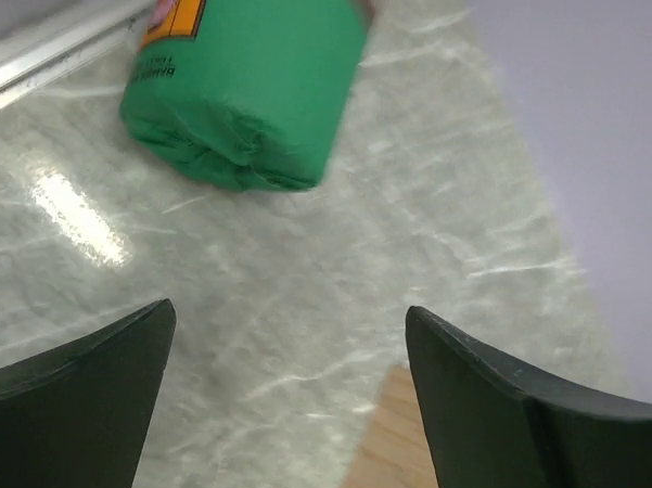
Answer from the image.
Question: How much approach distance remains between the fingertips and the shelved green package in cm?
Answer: Approximately 9.2cm

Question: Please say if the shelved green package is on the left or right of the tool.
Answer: Left

